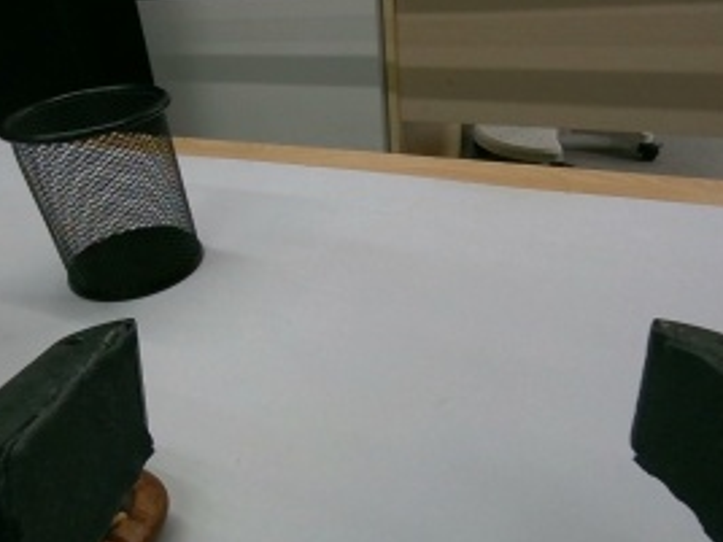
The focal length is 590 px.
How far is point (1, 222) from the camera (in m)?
0.448
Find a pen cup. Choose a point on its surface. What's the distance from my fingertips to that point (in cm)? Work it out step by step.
Where the fingertips would meet: at (381, 343), depth ≈ 11.2 cm
Pen cup: at (87, 138), depth ≈ 28.1 cm
Forward = object depth − fingertip depth = 28.1 − 11.2 = 16.9 cm
Right of the fingertips ≈ -12.8 cm
Down from the fingertips ≈ -8.9 cm
Total distance = √(forward² + right² + down²) = √(16.9² + (-12.8)² + (-8.9)²) = 23.0 cm
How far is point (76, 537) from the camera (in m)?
0.072
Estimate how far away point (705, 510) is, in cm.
8.4
